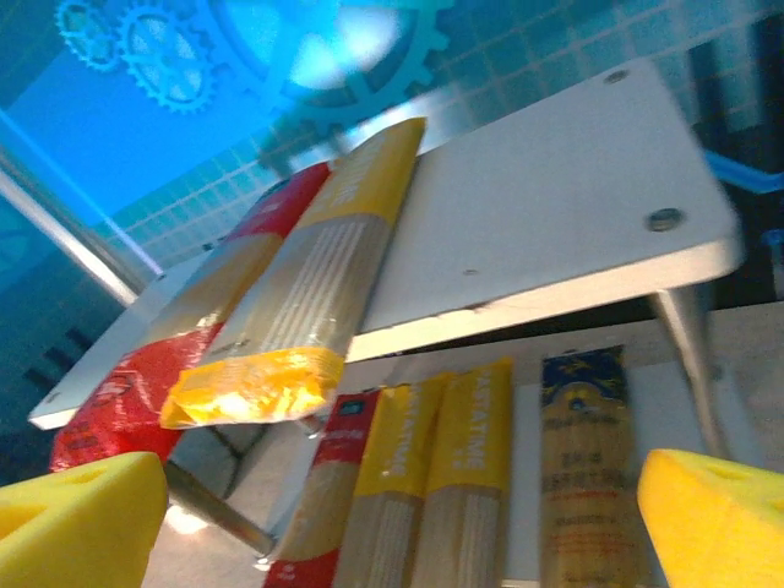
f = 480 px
Question: Is my hand nearer to the shiny shelf leg at pixel (681, 311) or to the top yellow pack at pixel (271, 368)?
Answer: The top yellow pack.

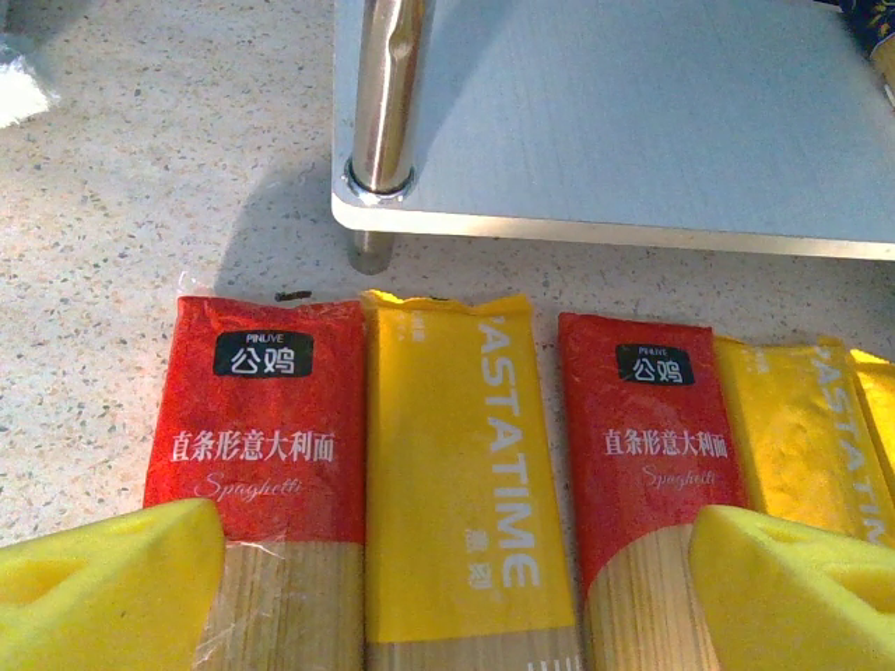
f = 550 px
Question: Is my hand nearer to the yellow pack at pixel (806, 450) or to the red pack at pixel (259, 434)?
Answer: The red pack.

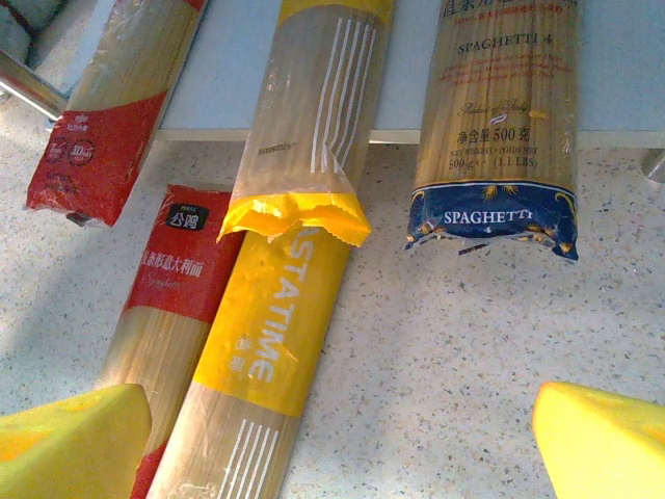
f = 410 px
Question: Is my hand nearer to the blue-ended pack at pixel (495, 176) or to the shiny metal leg at pixel (19, 80)?
Answer: The blue-ended pack.

